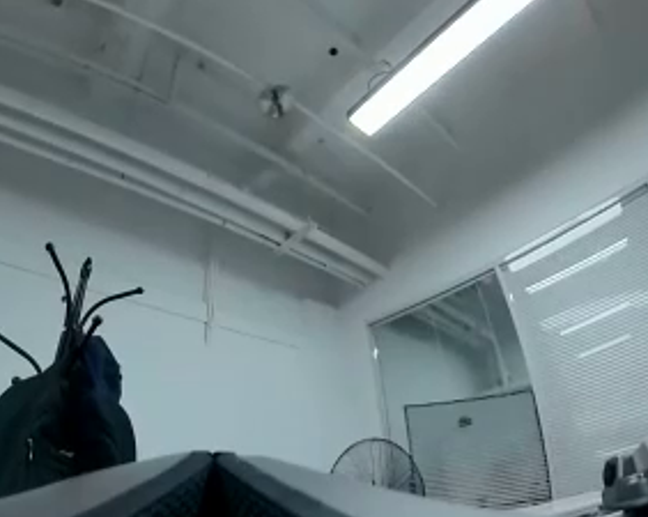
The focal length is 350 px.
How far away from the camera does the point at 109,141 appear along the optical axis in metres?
1.472

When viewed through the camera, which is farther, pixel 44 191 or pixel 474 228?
pixel 474 228

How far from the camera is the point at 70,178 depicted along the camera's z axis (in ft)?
5.840

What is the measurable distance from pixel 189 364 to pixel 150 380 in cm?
27.1

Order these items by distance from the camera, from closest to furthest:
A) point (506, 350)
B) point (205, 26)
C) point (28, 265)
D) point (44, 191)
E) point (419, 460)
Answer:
point (28, 265)
point (44, 191)
point (205, 26)
point (506, 350)
point (419, 460)

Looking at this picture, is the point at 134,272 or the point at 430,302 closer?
the point at 134,272

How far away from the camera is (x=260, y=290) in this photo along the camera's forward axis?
2.570 meters

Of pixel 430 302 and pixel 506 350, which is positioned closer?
pixel 506 350

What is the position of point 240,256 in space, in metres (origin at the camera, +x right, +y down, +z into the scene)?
(-0.624, -0.022, 2.584)

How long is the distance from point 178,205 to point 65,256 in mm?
732

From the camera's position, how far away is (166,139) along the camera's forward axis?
2.384 meters

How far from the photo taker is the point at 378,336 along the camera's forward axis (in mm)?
2971

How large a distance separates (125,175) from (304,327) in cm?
173.4

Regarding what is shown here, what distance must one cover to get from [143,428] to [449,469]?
7.327 feet

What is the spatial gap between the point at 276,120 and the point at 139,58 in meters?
1.139

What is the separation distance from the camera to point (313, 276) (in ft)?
10.281

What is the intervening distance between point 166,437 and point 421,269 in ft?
7.003

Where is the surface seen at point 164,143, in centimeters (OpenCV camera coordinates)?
(-114.2, -89.5, 235.0)

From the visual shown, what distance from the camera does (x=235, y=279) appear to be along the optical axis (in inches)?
95.60

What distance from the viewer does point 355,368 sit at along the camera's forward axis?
2.801 metres

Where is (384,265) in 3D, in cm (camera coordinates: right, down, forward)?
(50.5, 5.5, 299.7)

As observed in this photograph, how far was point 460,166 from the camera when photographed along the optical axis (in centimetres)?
281.4

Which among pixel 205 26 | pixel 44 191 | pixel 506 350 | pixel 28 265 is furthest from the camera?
pixel 506 350
